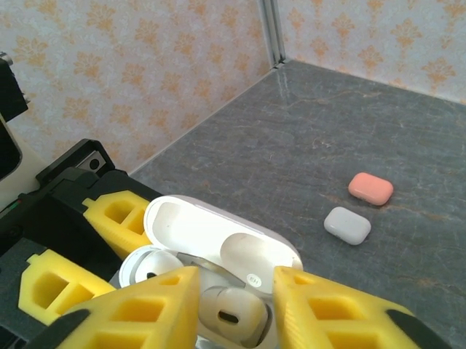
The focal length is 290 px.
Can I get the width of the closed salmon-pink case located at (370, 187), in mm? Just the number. 59
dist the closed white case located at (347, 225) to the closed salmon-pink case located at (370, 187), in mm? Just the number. 75
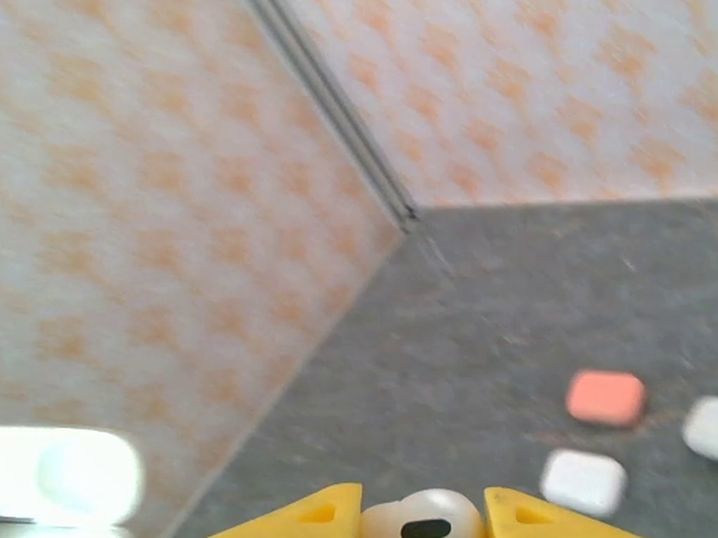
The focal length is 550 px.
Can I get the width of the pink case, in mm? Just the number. 61
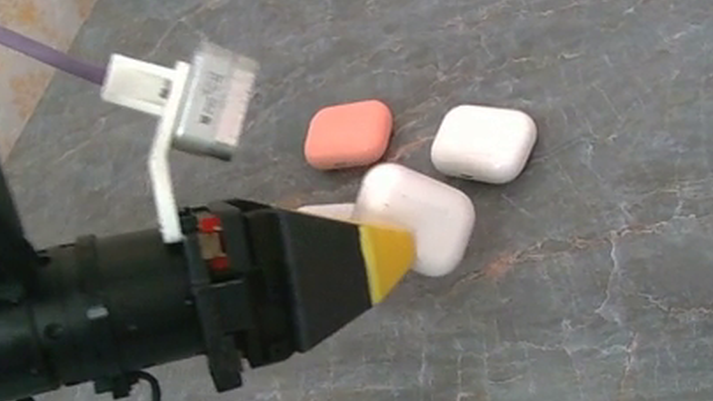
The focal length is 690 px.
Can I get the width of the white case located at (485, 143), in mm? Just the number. 42
